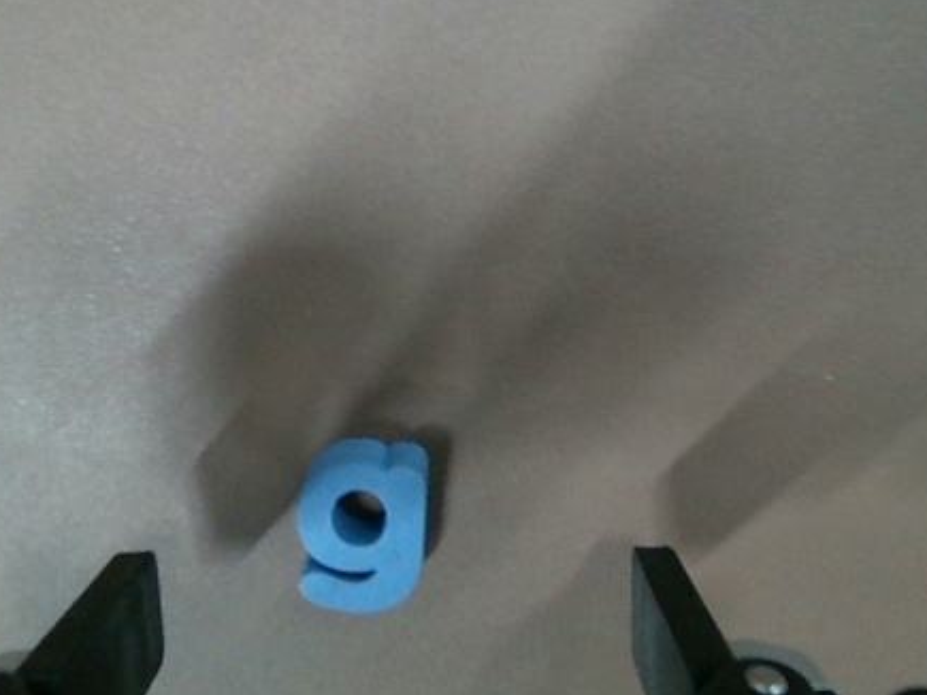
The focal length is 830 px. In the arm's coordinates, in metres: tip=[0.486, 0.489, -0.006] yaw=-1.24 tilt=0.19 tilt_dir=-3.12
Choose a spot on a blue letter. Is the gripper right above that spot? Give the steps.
Blue letter: at (365, 499)
Where the gripper would land: (397, 563)
Error right in the image ≈ -0.005 m
Error up in the image ≈ 0.016 m
Image right, in the arm's axes = (cos(yaw), sin(yaw)) = (cos(-1.24), sin(-1.24)) = (0.325, -0.946)
Image up, in the arm's axes = (-sin(yaw), cos(yaw)) = (0.946, 0.325)
Move = error right × image right + error up × image up = -0.005 × (0.325, -0.946) + 0.016 × (0.946, 0.325) = (0.014, 0.010) m
Target = tip + move = (0.486, 0.489) + (0.014, 0.010) = (0.500, 0.499) m
Length of the move = √(0.014² + 0.010²) = 0.017 m
Lined up (within 0.02 m)? 0.017 < 0.02, so yes
